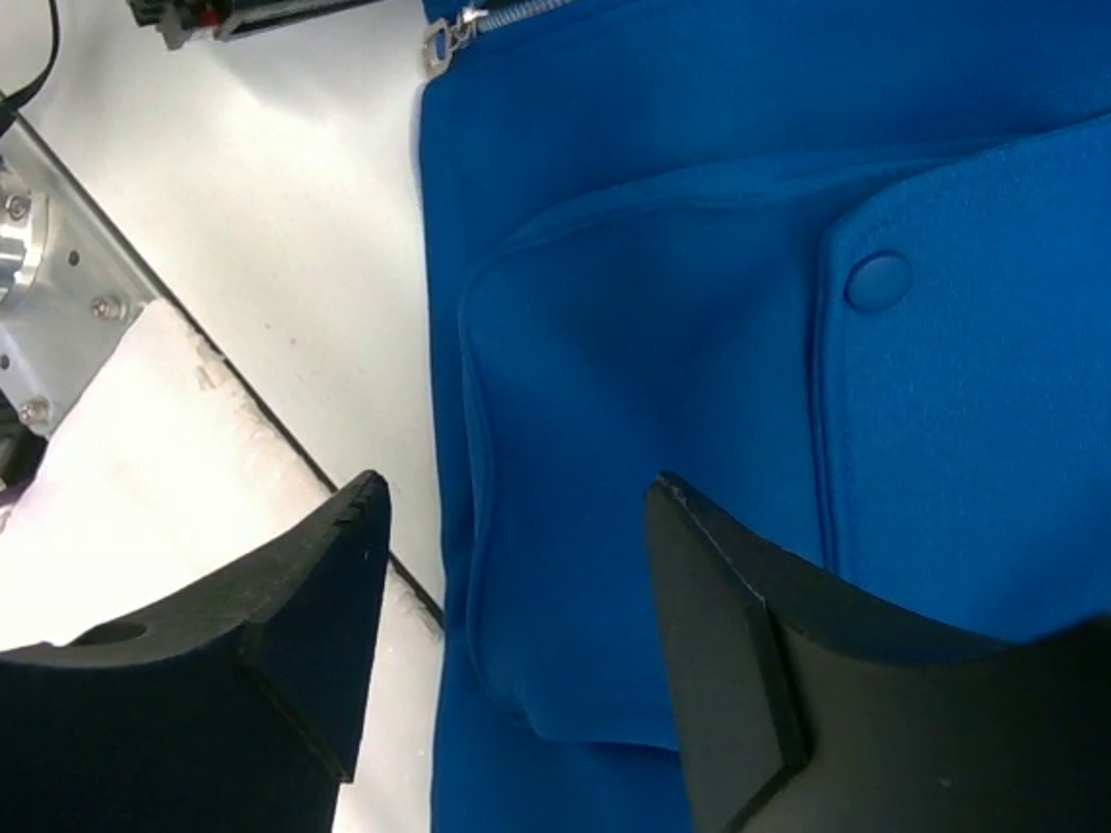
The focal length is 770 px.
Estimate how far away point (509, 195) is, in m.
0.24
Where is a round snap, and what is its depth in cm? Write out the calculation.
Location: (876, 280)
Edges: (856, 310), (900, 255)
Apparent size = sqrt((900 - 856)^2 + (310 - 255)^2) = 70 px
Real size: about 1.6 cm
Distance = focal length * real size / apparent size = 770 * 1.6 / 70 = 17.6 cm
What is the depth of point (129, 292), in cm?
30.6
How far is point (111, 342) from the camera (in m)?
0.31
